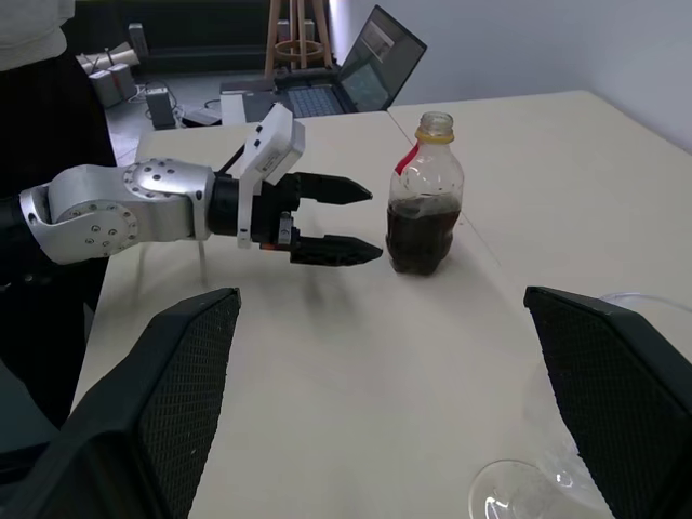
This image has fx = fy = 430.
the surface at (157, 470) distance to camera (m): 0.060
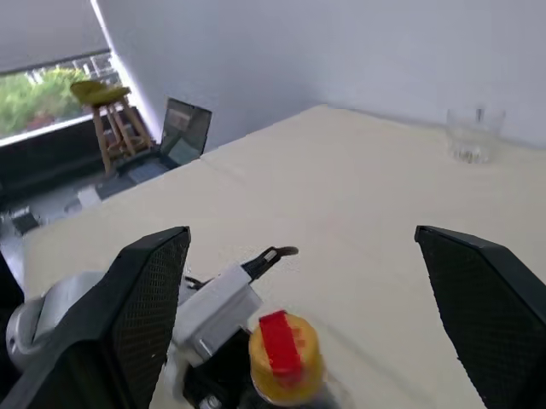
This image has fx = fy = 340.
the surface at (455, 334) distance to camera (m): 0.083
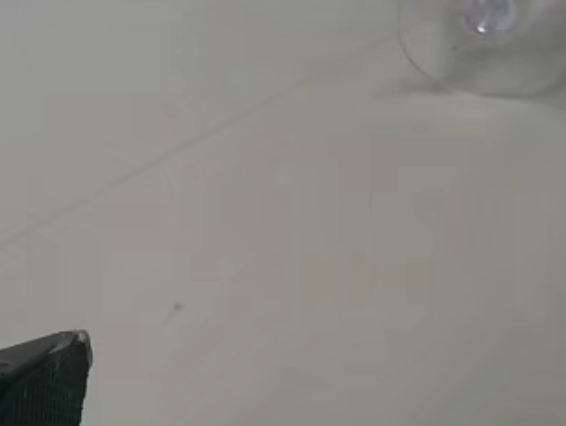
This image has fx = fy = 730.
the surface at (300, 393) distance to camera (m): 0.197
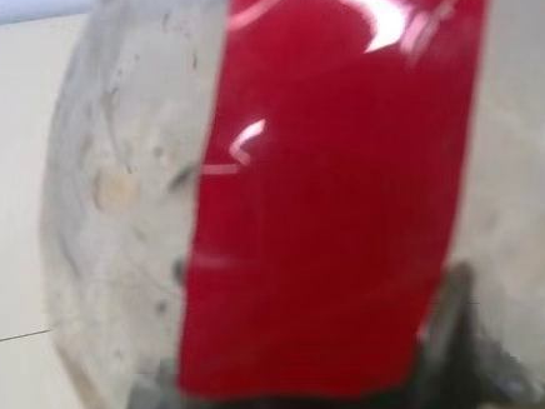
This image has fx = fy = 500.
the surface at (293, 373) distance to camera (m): 0.110
